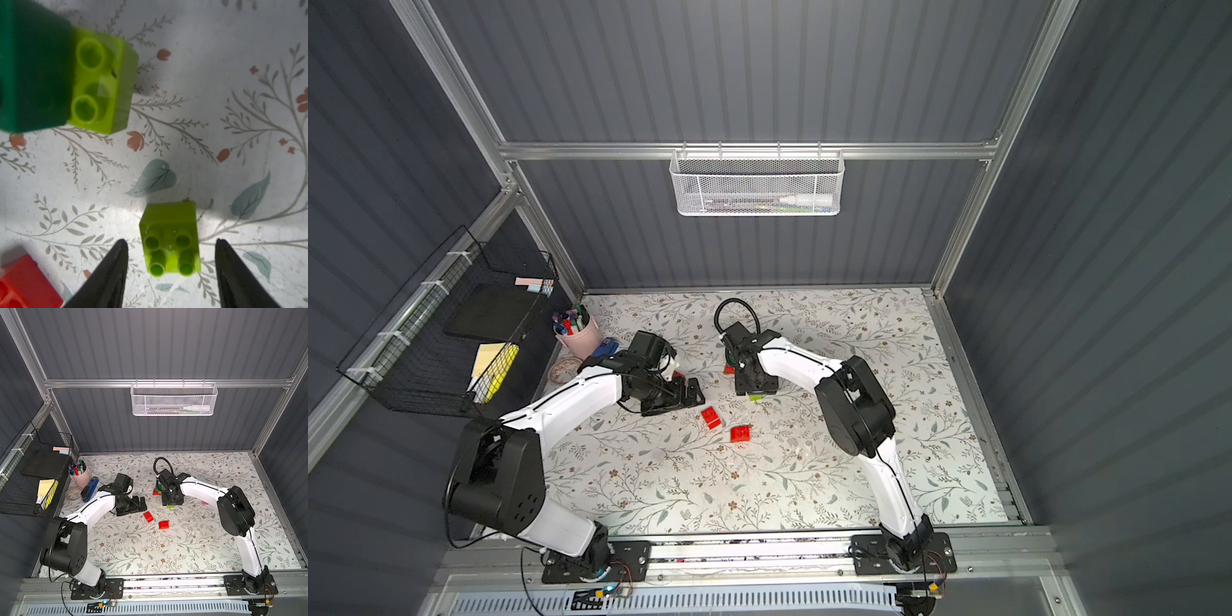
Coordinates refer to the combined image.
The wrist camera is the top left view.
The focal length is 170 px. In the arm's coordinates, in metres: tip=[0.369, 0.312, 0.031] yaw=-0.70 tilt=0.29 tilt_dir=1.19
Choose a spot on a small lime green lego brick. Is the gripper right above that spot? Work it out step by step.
Small lime green lego brick: pixel (169, 234)
Going straight down, the gripper lands at: (174, 249)
Offset right in the image ≈ -0.003 m
Offset up in the image ≈ 0.010 m
Image right, in the arm's axes = (cos(yaw), sin(yaw)) = (cos(-0.70), sin(-0.70)) = (0.765, -0.644)
Image up, in the arm's axes = (-sin(yaw), cos(yaw)) = (0.644, 0.765)
Move = offset right × image right + offset up × image up = -0.003 × (0.765, -0.644) + 0.010 × (0.644, 0.765) = (0.004, 0.010) m
New position = tip + move = (0.369, 0.312) + (0.004, 0.010) = (0.373, 0.322) m
Distance to move = √(0.004² + 0.010²) = 0.011 m
Lined up (within 0.02 m)? 0.011 < 0.02, so yes
